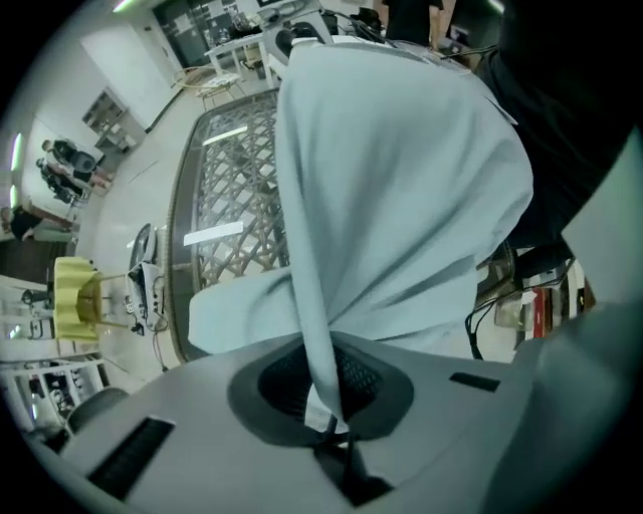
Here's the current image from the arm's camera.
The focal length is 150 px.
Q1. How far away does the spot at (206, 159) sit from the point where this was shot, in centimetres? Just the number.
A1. 25.2

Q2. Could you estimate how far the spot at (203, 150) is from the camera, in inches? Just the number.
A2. 10.1

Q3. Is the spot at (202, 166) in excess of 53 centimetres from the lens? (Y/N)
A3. N

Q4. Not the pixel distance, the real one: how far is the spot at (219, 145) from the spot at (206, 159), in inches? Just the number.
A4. 1.9

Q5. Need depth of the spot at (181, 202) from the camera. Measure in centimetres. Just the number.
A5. 22.0

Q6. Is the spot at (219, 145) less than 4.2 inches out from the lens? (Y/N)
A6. N

